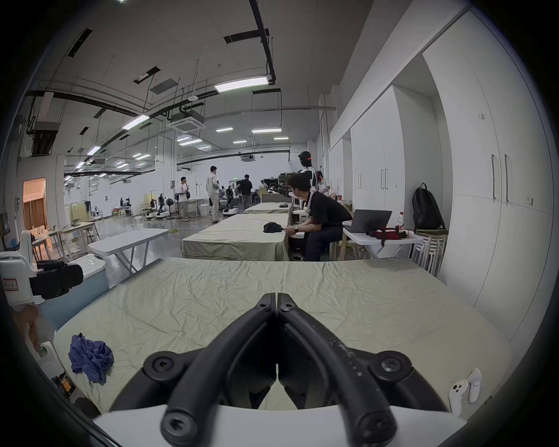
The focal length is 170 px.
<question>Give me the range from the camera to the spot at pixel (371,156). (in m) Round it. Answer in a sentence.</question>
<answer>The distance between the lens and the spot at pixel (371,156) is 2.2 m.</answer>
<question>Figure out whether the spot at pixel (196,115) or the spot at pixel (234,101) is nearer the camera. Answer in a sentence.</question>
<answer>Between the spot at pixel (234,101) and the spot at pixel (196,115), the one that comes first in depth is the spot at pixel (196,115).</answer>
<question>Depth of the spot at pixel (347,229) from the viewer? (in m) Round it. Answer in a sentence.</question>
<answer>The spot at pixel (347,229) has a depth from the camera of 1.3 m.</answer>
